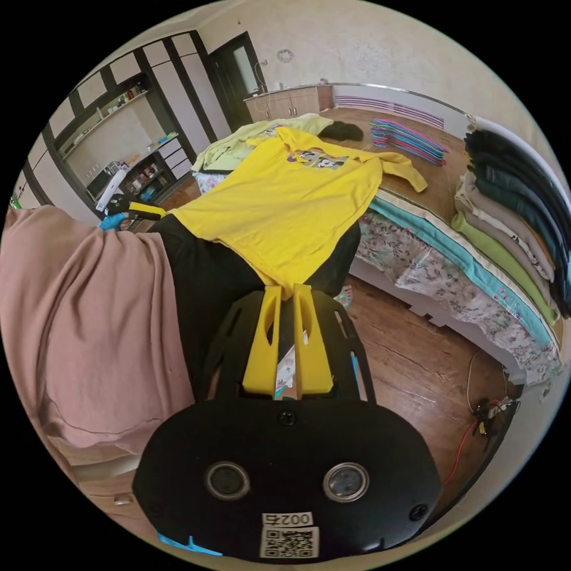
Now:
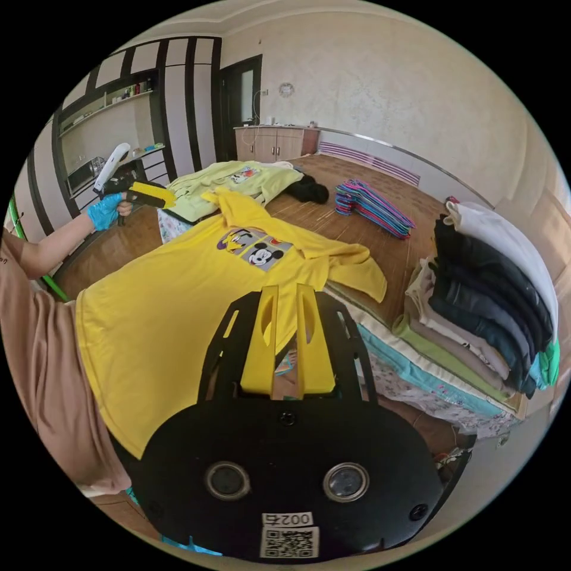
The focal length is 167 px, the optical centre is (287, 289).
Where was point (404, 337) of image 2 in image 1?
[463, 232]
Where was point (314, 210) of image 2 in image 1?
[355, 144]
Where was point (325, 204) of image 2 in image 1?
[362, 141]
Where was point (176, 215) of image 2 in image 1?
[221, 171]
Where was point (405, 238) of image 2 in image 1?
[442, 164]
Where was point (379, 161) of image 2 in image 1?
[399, 107]
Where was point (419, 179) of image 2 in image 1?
[443, 122]
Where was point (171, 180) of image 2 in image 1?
[193, 163]
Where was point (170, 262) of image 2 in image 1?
[236, 190]
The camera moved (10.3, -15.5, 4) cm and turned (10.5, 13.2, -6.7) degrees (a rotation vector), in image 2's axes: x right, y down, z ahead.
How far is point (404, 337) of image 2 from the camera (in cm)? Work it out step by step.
Match in image 1: (463, 232)
Lens distortion: too large to triangulate
Depth: about 33.3 cm
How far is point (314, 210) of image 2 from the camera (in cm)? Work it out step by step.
Match in image 1: (355, 144)
Lens distortion: too large to triangulate
Depth: about 66.6 cm
